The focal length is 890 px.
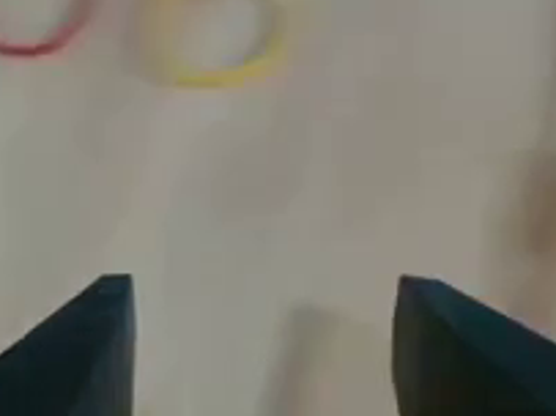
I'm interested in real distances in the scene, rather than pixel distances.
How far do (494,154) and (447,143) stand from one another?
0.013 meters

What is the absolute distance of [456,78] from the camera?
0.263 metres

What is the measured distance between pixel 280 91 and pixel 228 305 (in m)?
0.064

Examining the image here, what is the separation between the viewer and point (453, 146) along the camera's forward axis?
10.04 inches

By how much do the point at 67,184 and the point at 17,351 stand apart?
0.161m

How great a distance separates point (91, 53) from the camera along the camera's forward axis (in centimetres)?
25.1

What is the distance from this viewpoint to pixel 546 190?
254 millimetres

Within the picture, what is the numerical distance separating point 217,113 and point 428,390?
16.2 cm

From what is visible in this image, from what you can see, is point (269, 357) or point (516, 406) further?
point (269, 357)

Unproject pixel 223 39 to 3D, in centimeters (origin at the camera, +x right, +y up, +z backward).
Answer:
(-1.7, 4.9, -25.8)

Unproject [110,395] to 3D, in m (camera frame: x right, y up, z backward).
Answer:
(-0.016, -0.018, -0.084)

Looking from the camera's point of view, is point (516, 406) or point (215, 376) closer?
point (516, 406)

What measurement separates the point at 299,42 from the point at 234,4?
0.075 ft

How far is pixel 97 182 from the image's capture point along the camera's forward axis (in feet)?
0.781

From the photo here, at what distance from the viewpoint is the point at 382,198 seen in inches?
9.72

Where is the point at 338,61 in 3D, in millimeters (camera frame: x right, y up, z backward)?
(17, 43, -260)

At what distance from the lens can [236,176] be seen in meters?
0.244

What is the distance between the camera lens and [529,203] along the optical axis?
0.252 m

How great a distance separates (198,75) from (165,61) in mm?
10

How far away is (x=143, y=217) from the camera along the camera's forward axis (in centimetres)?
23.6
